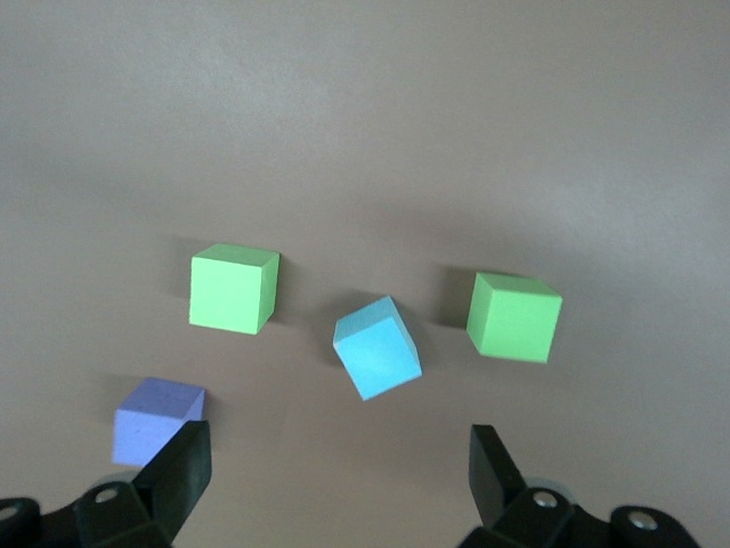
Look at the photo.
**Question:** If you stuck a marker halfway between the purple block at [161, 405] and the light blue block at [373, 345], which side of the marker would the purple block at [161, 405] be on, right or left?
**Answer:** left

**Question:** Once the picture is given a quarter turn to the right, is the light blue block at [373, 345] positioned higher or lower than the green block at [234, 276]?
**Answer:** lower

